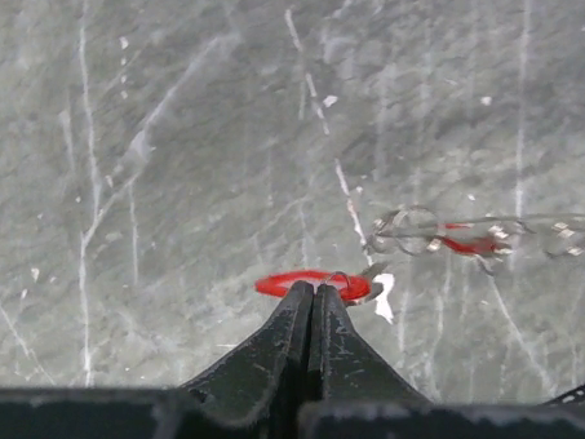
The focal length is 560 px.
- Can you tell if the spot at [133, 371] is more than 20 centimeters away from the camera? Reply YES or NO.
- YES
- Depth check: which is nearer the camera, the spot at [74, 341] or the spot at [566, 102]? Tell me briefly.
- The spot at [74, 341] is nearer the lens.
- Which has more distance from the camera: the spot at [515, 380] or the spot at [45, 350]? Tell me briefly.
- My answer is the spot at [515, 380].
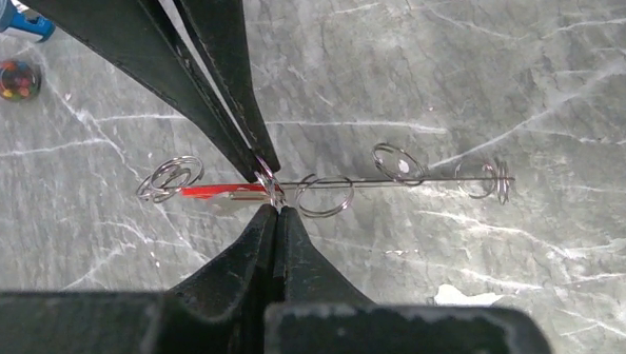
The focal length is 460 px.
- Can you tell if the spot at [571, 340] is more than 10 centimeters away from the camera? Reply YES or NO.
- YES
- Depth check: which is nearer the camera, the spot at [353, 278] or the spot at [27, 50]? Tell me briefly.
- The spot at [353, 278] is nearer the lens.
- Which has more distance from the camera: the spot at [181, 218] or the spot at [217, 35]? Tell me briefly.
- My answer is the spot at [181, 218].
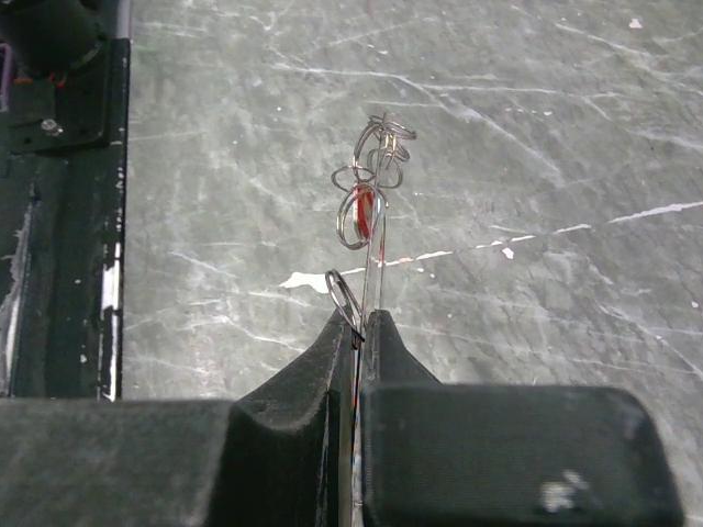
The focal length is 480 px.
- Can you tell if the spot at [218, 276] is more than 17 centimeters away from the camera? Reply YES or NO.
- YES
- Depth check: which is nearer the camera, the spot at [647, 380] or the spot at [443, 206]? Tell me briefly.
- The spot at [647, 380] is nearer the lens.
